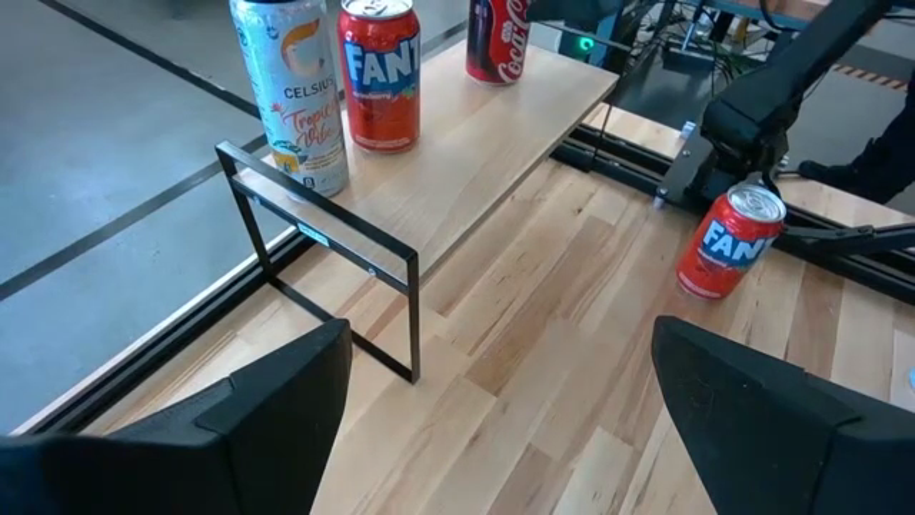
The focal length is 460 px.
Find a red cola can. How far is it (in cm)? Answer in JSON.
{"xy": [501, 27], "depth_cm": 47.2}
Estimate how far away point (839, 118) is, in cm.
224.5
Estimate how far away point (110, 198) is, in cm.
182.5
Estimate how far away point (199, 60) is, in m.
2.548
